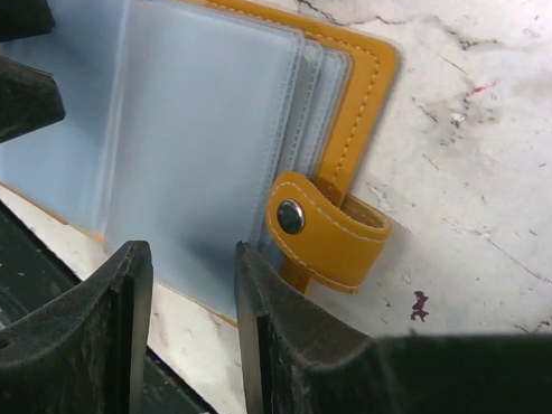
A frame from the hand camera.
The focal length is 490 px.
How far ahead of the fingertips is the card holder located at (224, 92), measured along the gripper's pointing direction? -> Estimated 0.033 m.
